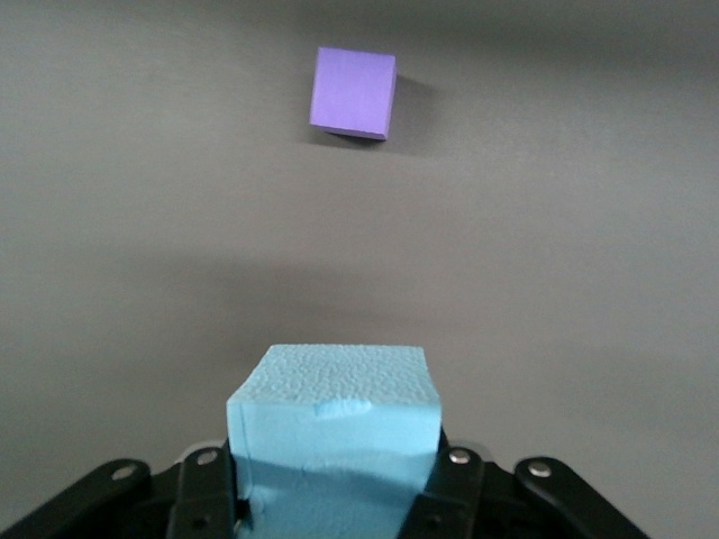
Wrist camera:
### Need depth of the spot at pixel [545, 464] from the camera. [millimeters] No need to be exact.
It's about 108 mm away.

### Need depth of the blue block near [334, 431] from the camera. [millimeters] No need to be exact.
It's about 130 mm away.

### Need depth of the spot at pixel [236, 274] from the camera. [millimeters] No need to be exact.
It's about 445 mm away.

### Need depth of the spot at pixel [130, 81] from the camera. [millimeters] No need to be exact.
It's about 416 mm away.

### Need depth of the spot at pixel [647, 103] from the camera. [millimeters] No need to be exact.
It's about 379 mm away.

### Need depth of the spot at pixel [14, 135] from the camera. [millimeters] No need to be exact.
It's about 437 mm away.

